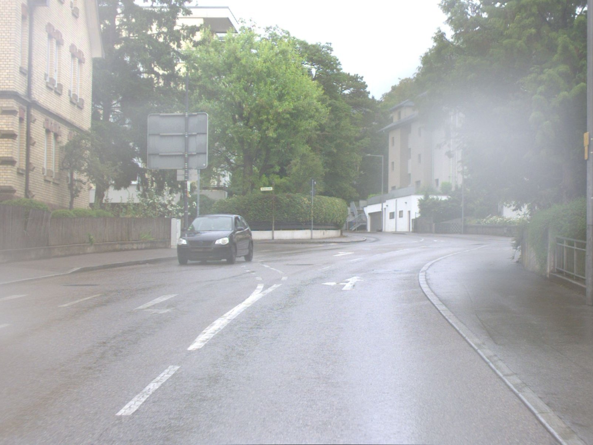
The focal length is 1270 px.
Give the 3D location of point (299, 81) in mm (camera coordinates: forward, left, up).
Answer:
(67621, -144, 7451)

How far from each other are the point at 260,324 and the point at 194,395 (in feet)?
20.1

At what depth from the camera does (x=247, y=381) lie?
37.5ft

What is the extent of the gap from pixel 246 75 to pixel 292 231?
28.3ft

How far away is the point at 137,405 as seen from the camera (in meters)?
10.00

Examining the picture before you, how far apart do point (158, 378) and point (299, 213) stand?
55.1 meters

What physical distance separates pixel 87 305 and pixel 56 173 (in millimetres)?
21837

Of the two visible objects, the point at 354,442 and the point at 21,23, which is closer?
the point at 354,442

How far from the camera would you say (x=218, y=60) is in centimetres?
6807

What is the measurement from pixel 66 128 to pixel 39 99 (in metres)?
3.71

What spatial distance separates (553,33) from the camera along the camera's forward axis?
26.7 m

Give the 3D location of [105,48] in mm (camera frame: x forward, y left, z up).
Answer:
(48694, 7315, 6601)

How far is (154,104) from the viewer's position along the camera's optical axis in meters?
53.8

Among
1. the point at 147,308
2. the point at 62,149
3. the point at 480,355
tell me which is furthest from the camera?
the point at 62,149

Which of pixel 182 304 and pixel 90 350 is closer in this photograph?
pixel 90 350

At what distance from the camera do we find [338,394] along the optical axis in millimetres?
10563

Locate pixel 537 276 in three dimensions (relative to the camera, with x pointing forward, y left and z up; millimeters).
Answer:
(27739, -5269, -1173)

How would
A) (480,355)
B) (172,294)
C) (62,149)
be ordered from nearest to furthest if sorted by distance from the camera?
(480,355) → (172,294) → (62,149)

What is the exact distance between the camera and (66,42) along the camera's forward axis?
42.3m

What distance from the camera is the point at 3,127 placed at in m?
37.5

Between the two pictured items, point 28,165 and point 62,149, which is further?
point 62,149

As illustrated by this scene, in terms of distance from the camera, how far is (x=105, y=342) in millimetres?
14821

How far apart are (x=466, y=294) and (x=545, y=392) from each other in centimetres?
1129
